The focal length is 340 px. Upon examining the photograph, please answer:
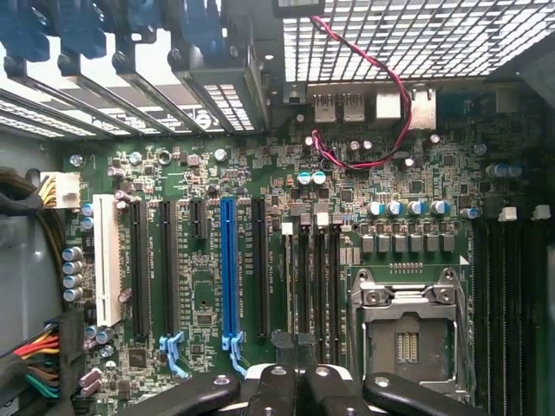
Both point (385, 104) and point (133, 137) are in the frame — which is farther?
point (133, 137)

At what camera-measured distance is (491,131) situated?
0.226 meters

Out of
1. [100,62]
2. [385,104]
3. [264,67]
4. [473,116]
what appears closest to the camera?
[100,62]

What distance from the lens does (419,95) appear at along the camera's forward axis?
197mm

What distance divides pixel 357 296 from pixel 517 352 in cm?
11.1

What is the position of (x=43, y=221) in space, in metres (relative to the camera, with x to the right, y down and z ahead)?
(-0.154, 0.006, 0.223)

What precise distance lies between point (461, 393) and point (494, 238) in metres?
0.105

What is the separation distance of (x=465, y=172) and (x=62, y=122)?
0.822ft

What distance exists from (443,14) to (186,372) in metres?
0.249

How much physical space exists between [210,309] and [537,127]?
25.1cm

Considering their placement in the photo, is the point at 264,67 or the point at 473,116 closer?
the point at 264,67

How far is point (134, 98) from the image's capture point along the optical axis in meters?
0.157

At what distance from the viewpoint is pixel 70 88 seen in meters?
0.142

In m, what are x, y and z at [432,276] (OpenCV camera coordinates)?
(0.104, 0.044, 0.228)

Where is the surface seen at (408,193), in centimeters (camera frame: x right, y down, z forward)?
(8.8, -1.2, 22.8)

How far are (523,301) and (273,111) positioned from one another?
208 millimetres

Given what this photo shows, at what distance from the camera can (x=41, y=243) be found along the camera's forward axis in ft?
0.742

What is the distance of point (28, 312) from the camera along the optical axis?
21.3 centimetres

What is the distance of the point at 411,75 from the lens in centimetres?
18.7

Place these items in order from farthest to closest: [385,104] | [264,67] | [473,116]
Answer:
[473,116]
[385,104]
[264,67]

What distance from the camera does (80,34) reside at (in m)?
0.115

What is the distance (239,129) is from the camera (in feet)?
0.708
